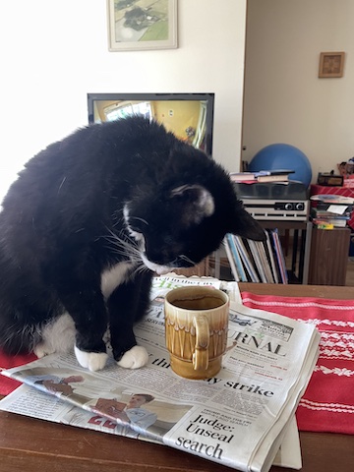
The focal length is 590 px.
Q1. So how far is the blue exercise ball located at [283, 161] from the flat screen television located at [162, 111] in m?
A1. 1.29

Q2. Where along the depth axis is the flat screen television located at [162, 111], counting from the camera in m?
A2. 4.11

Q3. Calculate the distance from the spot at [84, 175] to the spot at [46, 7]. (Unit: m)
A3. 2.76

